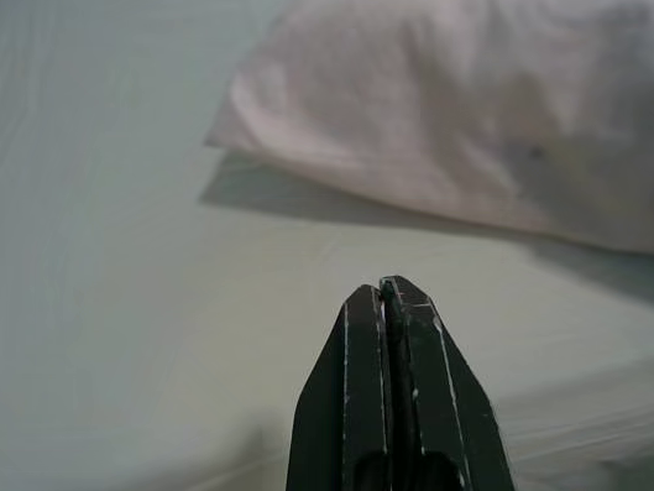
[INFO] point (592, 293) observed depth: 0.248 meters
[INFO] camera-to-point (519, 156) distance: 0.232 meters
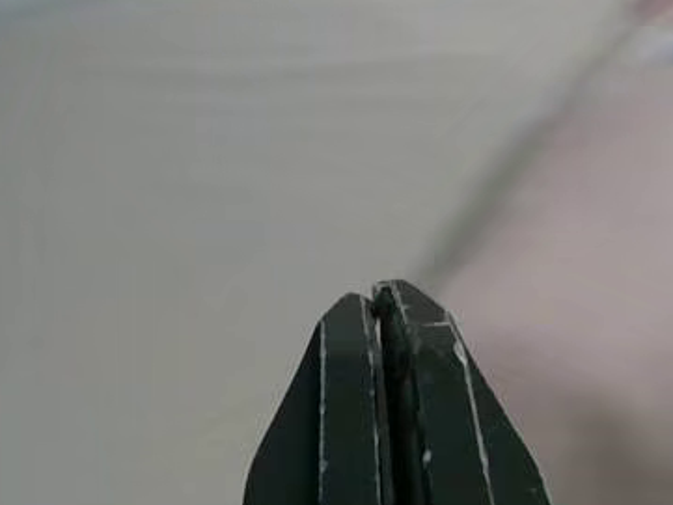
[INFO] point (604, 235) observed depth: 0.365 meters
[INFO] camera-to-point (336, 444) distance: 0.075 meters
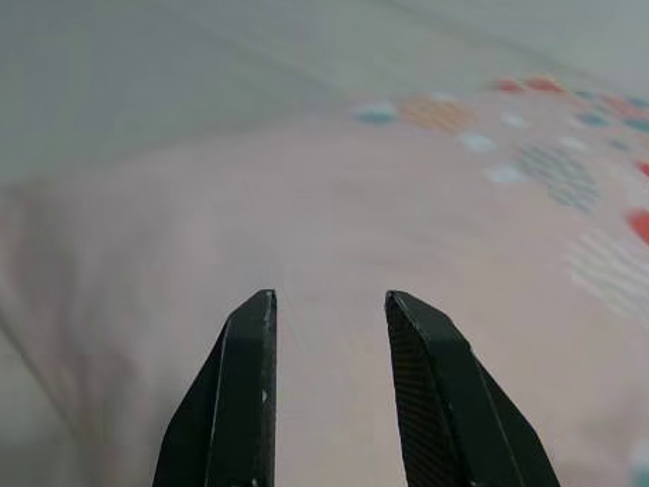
[INFO] point (7, 196) observed depth: 0.388 meters
[INFO] camera-to-point (505, 141) distance: 0.397 meters
